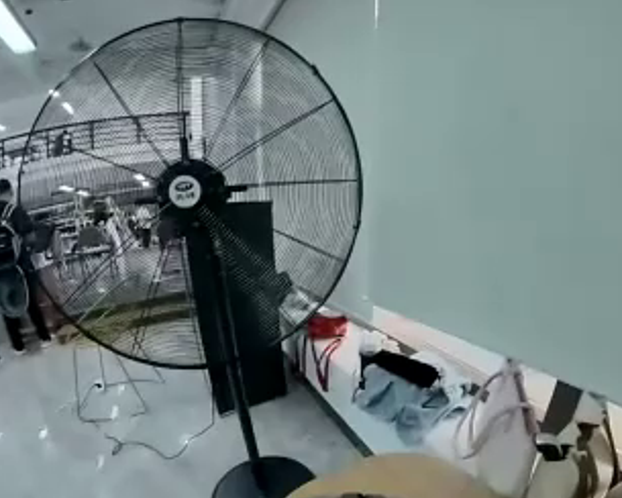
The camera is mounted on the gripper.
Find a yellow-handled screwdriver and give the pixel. Not in frame
Point to any table. (x=394, y=482)
